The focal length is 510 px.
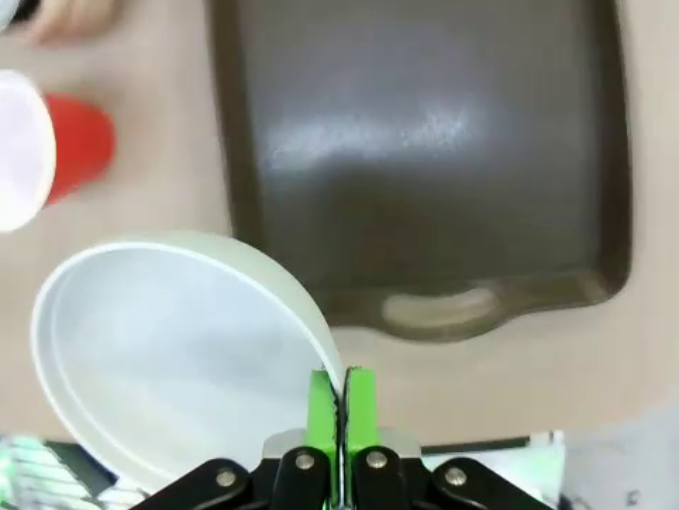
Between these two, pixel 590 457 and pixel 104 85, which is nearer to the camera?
pixel 104 85

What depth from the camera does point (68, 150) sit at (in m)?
0.29

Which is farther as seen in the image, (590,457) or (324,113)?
(590,457)

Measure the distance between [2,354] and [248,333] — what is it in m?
0.42

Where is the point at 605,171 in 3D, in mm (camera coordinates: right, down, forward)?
(193, -61, 335)

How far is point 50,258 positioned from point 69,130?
16.0cm

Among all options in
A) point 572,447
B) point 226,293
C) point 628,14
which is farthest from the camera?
point 572,447

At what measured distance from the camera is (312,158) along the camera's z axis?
1.172ft

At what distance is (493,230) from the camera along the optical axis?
358 millimetres

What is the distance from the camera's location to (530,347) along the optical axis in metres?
0.38

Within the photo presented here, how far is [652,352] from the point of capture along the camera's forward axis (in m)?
0.37

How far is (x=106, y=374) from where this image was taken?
174 millimetres

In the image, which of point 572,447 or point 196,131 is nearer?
point 196,131

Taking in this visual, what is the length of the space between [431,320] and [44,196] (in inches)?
11.03

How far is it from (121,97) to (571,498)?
5.669 feet

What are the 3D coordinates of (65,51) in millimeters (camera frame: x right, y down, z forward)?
(-224, -168, 355)

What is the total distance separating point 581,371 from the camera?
15.04 inches

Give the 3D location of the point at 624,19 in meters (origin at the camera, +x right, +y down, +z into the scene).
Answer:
(0.210, -0.174, 0.308)

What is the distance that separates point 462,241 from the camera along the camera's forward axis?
362 millimetres

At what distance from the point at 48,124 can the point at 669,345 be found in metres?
0.49

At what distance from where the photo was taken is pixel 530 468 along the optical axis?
1.818 feet

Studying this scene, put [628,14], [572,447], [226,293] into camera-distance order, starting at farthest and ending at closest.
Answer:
[572,447], [628,14], [226,293]

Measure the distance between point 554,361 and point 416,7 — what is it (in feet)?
0.95
